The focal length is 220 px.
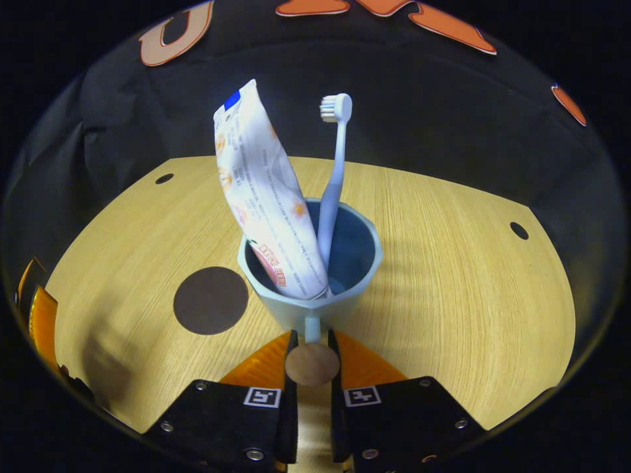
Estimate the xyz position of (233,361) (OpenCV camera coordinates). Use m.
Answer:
(-0.072, 0.127, 0.146)

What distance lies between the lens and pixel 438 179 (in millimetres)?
394

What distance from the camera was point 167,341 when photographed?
151 millimetres

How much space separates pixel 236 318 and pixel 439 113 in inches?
18.27

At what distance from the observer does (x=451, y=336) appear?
0.161m

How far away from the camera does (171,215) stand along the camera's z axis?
0.966ft

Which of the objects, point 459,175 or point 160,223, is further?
point 459,175

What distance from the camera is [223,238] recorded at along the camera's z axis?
0.259 metres

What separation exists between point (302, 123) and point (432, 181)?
30.2cm

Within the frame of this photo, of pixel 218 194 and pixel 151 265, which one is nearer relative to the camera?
pixel 151 265

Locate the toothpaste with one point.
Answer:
(267, 204)

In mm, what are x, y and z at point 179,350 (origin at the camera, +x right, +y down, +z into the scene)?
(-135, 128, 147)

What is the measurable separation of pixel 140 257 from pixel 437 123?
0.554 m

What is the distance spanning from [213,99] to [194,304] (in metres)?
0.497

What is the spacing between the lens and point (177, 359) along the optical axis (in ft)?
0.454

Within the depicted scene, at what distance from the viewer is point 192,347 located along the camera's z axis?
0.152m

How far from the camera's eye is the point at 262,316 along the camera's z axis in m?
0.183

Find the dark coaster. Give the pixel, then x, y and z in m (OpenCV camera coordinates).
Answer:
[210, 300], at (-0.111, 0.077, 0.193)

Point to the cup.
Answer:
(311,296)

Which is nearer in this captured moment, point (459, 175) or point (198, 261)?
point (198, 261)
